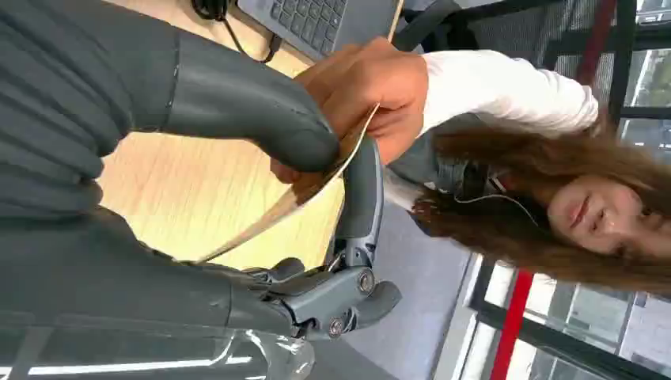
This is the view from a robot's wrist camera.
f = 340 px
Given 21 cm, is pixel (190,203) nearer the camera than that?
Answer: No.
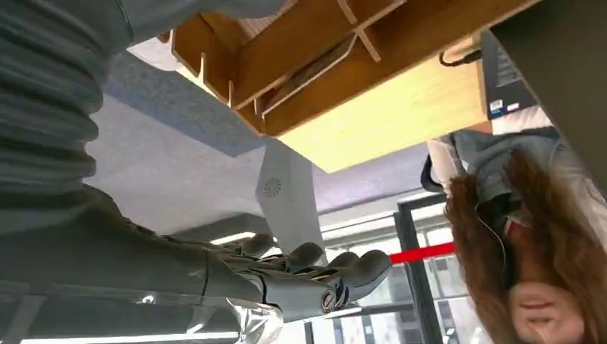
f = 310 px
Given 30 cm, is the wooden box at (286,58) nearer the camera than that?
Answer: Yes.
